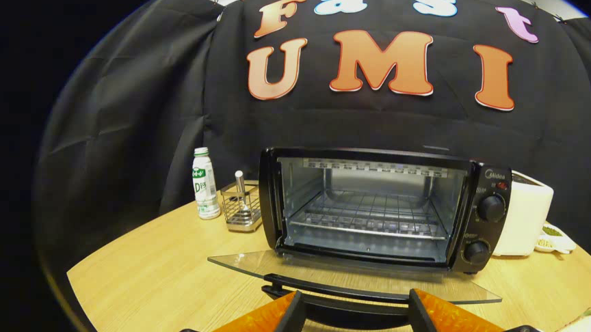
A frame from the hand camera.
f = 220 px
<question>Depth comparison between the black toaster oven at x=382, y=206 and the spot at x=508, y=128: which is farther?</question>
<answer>The spot at x=508, y=128.</answer>
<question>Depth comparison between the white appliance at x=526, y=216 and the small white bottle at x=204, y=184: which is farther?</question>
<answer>The small white bottle.</answer>
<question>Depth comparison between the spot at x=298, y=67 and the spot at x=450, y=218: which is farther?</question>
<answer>The spot at x=298, y=67.</answer>
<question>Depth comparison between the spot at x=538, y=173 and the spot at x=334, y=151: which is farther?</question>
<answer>The spot at x=538, y=173.</answer>
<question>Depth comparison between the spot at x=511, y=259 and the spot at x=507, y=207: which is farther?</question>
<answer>The spot at x=511, y=259.</answer>
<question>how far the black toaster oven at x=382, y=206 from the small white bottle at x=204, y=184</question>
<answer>39.0 centimeters.</answer>
